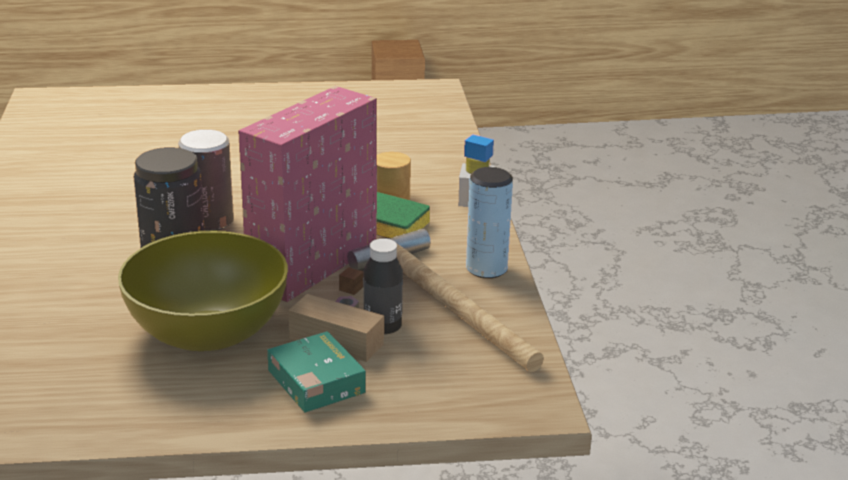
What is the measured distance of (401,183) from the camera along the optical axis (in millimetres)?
1733

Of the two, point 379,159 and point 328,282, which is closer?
point 328,282

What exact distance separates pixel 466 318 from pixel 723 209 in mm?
2536

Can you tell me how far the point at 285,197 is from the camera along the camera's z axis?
4.767ft

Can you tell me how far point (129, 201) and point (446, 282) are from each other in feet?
1.642

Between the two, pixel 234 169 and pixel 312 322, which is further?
pixel 234 169

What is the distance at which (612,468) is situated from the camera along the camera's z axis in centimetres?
274.3

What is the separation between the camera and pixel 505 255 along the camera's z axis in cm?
157.1

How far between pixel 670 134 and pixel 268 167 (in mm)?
3083

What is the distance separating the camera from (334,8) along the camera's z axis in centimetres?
406.1

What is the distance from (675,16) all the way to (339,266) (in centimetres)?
296.0

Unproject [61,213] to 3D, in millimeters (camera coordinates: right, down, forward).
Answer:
(-492, -36, 1708)

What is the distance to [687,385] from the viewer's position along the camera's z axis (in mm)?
3025

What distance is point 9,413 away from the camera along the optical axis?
1.314 metres

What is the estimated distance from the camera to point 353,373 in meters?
1.339

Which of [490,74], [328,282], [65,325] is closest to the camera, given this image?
[65,325]

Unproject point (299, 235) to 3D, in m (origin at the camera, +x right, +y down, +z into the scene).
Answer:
(-0.148, -0.005, 1.498)
